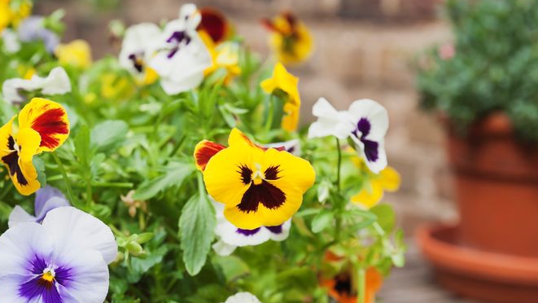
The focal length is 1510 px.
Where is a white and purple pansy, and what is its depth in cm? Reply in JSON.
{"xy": [54, 269], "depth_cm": 68.4}
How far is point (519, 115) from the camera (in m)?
1.149
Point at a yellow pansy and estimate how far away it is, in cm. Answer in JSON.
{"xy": [254, 180], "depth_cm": 69.5}
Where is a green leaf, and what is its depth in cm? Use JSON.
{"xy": [196, 231], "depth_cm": 72.4}
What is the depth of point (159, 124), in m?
0.810
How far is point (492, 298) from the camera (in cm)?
118.2
